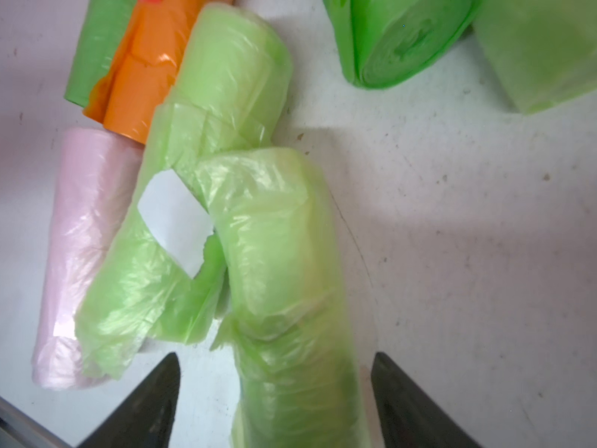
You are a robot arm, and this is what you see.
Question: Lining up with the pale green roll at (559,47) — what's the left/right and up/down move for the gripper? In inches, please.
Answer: 3.2 inches right and 3.9 inches up.

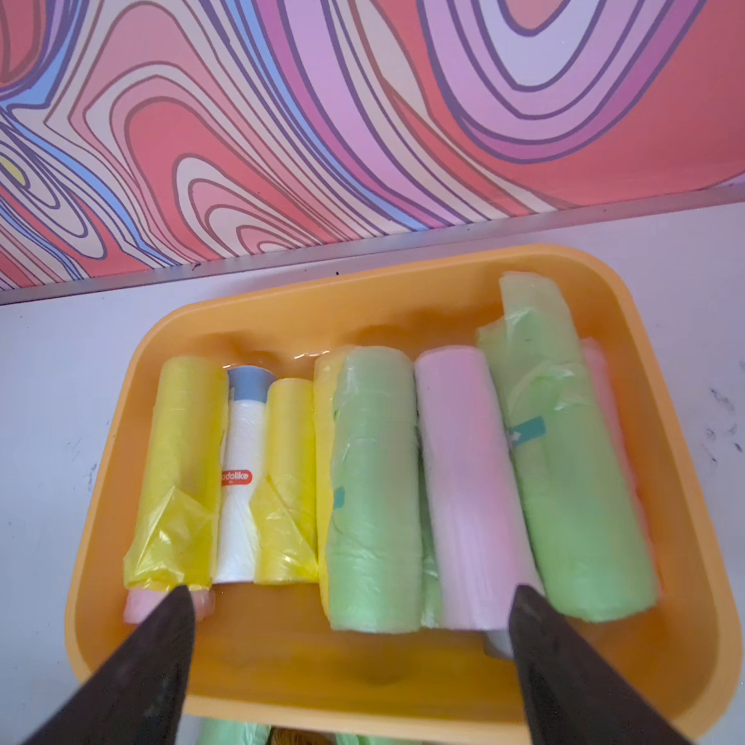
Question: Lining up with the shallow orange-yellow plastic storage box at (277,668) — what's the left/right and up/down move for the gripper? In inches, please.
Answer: 1.8 inches left and 7.2 inches down.

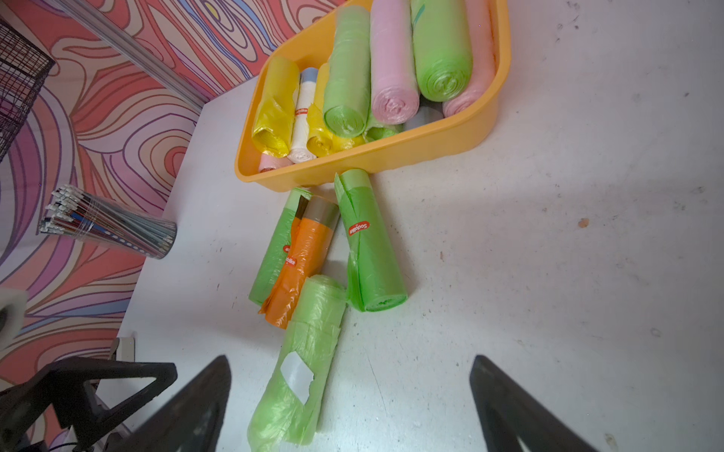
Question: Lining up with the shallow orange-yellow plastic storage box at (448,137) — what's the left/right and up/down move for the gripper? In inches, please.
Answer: 3.5 inches right and 2.0 inches up.

